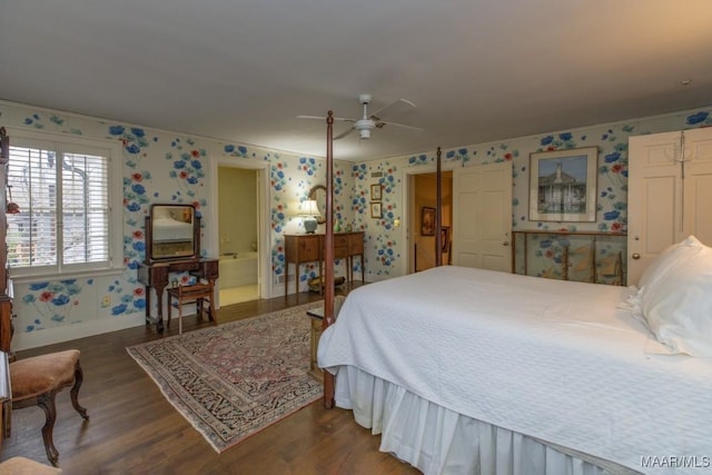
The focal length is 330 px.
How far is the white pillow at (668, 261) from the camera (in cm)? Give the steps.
Edge pixels: (637, 285), (702, 243)
Physical span ≈ 43.0 cm
Span in pixels = √((702 − 637)² + (285 − 243)²) = 77 px
Depth = focal length × physical span / span in pixels = 330 × 43.0 / 77 = 184.3 cm
